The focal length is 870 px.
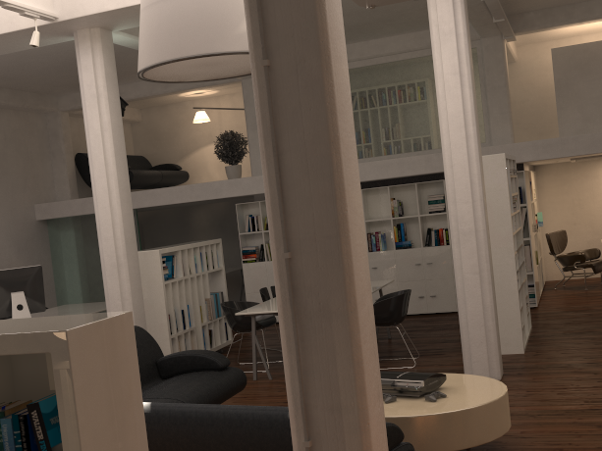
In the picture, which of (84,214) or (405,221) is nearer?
(405,221)

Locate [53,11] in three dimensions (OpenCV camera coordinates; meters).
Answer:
(-3.14, -2.73, 10.97)

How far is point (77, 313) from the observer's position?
14208 mm

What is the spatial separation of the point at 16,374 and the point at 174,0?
435 cm

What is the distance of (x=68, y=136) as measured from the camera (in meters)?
19.4

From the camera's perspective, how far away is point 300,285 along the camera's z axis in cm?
431

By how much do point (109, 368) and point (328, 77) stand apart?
5.67 ft

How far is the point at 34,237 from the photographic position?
60.2ft

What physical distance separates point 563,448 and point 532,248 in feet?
29.3

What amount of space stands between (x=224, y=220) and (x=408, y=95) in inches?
279

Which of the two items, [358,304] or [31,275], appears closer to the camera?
[358,304]

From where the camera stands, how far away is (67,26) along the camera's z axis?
11419 millimetres

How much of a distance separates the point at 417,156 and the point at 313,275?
1195 centimetres

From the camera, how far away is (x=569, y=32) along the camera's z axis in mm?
19042

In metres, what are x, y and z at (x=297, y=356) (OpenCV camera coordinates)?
(-0.02, 0.65, 4.31)

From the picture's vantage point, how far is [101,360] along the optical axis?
3578 mm

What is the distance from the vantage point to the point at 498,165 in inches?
466

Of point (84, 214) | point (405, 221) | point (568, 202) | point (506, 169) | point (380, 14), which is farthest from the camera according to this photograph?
point (568, 202)

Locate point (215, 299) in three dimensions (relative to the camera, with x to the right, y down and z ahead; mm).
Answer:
(-1408, 1221, 14254)

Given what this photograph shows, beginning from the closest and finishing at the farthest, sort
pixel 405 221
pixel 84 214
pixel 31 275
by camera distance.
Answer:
1. pixel 31 275
2. pixel 405 221
3. pixel 84 214

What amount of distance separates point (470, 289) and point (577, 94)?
7612 millimetres

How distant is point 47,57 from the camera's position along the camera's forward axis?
1481 cm

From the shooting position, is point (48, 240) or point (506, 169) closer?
point (506, 169)
